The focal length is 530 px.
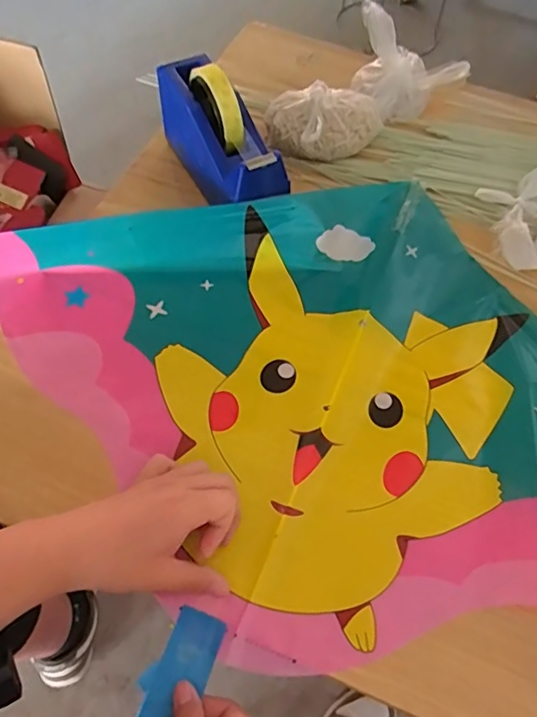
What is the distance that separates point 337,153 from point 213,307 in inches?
10.57

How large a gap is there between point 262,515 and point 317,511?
0.156 feet

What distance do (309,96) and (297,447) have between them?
17.62 inches

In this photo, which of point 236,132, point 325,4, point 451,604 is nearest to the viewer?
point 451,604

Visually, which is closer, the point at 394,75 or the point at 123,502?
the point at 123,502

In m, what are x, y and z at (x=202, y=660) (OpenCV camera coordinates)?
(-0.050, 0.231, 0.398)

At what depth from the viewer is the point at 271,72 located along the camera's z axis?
784 millimetres

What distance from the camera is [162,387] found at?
50.7 cm

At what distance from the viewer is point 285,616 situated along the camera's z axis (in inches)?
16.28

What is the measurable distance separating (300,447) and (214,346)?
0.138m

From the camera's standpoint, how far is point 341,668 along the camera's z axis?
1.297 ft

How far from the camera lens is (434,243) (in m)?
0.591

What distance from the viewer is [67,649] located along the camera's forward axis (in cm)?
76.4

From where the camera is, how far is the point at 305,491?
0.459m

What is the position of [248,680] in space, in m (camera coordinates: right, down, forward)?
(-0.032, 0.524, 0.845)

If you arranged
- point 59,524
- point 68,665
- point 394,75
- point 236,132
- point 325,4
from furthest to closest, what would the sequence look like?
1. point 325,4
2. point 68,665
3. point 394,75
4. point 236,132
5. point 59,524

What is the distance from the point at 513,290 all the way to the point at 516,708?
1.327ft

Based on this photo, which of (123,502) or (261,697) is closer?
(123,502)

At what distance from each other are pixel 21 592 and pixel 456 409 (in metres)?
0.395

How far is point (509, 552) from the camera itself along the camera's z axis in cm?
43.2

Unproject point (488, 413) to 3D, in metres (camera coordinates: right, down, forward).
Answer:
(0.214, 0.054, 0.505)

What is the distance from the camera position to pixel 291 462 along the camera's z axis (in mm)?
471

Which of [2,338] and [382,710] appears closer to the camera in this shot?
[2,338]
